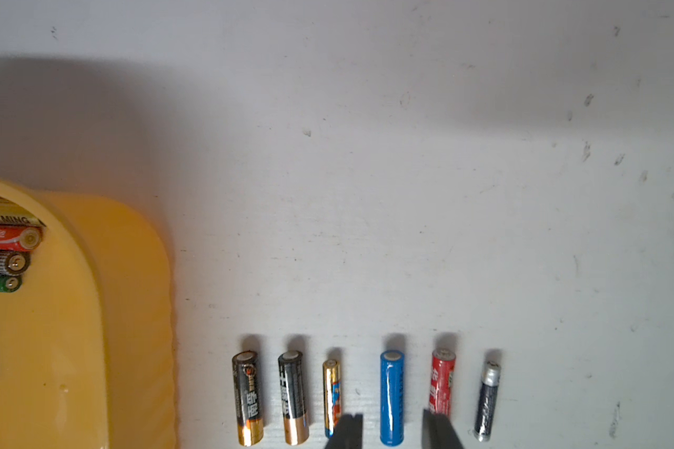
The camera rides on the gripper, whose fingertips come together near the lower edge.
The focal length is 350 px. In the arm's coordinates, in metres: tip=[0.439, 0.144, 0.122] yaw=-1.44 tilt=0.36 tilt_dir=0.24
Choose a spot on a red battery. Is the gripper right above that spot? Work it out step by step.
Red battery: at (441, 378)
Where the gripper would land: (395, 305)
Offset right in the picture ≈ 0.027 m
Offset up in the picture ≈ -0.034 m
Picture right, in the arm's axes = (cos(yaw), sin(yaw)) = (cos(-1.44), sin(-1.44)) = (0.130, -0.991)
Picture up, in the arm's axes = (-sin(yaw), cos(yaw)) = (0.991, 0.130)
Move = offset right × picture right + offset up × picture up = 0.027 × (0.130, -0.991) + (-0.034) × (0.991, 0.130) = (-0.030, -0.031) m
Target = tip + move = (0.439, 0.144) + (-0.030, -0.031) = (0.409, 0.113) m
Distance to move = √((-0.030)² + (-0.031)²) = 0.043 m
Lined up (within 0.02 m)? 0.043 ≥ 0.02, so no
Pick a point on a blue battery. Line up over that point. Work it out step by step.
Blue battery: at (392, 358)
Where the gripper would land: (395, 305)
Offset right in the picture ≈ 0.000 m
Offset up in the picture ≈ -0.025 m
Picture right, in the arm's axes = (cos(yaw), sin(yaw)) = (cos(-1.44), sin(-1.44)) = (0.130, -0.991)
Picture up, in the arm's axes = (-sin(yaw), cos(yaw)) = (0.991, 0.130)
Move = offset right × picture right + offset up × picture up = 0.000 × (0.130, -0.991) + (-0.025) × (0.991, 0.130) = (-0.025, -0.003) m
Target = tip + move = (0.439, 0.144) + (-0.025, -0.003) = (0.414, 0.141) m
Distance to move = √((-0.025)² + (-0.003)²) = 0.025 m
Lined up already (within 0.02 m)? 0.025 ≥ 0.02, so no
